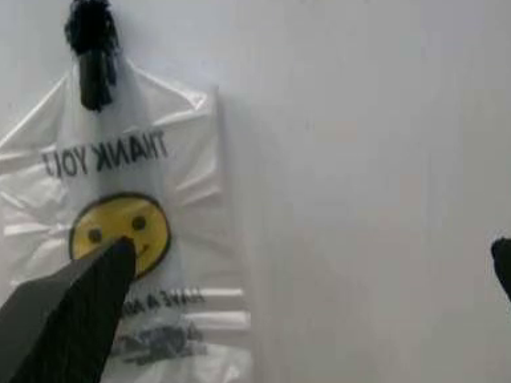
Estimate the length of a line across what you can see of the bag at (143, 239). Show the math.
True size ≈ 29.8 cm
Endpoints: (12, 261), (231, 226)
Apparent size = √((231 − 12)² + (261 − 226)²) = 222 px
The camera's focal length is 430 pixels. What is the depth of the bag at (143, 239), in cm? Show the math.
Depth = focal length × true size / apparent size = 430 × 29.8 / 222 = 57.7 cm
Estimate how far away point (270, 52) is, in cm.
55.2
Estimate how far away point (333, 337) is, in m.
0.601
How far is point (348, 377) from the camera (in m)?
0.607
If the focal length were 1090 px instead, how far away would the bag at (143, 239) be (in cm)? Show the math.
Depth = focal length × true size / apparent size = 1090 × 29.8 / 222 = 146.3 cm
